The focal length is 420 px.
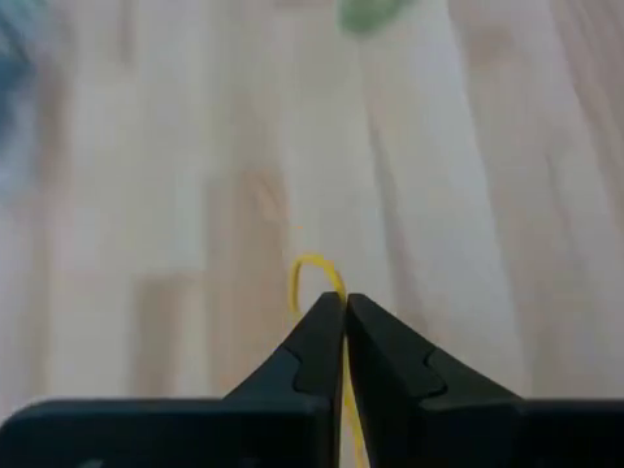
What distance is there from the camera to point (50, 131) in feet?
0.814

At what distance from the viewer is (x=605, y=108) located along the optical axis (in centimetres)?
18.0

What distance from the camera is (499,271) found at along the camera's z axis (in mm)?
174

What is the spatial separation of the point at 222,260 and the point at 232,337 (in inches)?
1.45

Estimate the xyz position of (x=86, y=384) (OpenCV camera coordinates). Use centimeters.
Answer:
(-11.2, 7.4, 20.5)

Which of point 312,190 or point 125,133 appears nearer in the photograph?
point 312,190

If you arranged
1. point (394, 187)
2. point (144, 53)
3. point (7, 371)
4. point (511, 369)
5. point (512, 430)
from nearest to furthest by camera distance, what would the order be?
point (512, 430)
point (511, 369)
point (394, 187)
point (7, 371)
point (144, 53)

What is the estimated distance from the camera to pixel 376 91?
0.675ft

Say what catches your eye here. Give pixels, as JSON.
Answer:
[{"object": "thin yellow rubber band", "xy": [316, 272]}, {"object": "strand", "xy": [349, 395]}]

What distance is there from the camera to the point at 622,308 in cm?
16.1

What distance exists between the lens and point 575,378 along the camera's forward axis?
160mm

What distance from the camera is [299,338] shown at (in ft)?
0.257

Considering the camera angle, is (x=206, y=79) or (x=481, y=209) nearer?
(x=481, y=209)

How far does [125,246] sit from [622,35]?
0.831 feet

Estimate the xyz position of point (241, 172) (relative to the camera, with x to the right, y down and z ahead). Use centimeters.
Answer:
(-3.6, -3.1, 21.3)

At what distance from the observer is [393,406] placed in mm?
67

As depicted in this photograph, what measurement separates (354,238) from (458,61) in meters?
0.098

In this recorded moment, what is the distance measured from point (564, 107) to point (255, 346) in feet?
0.566
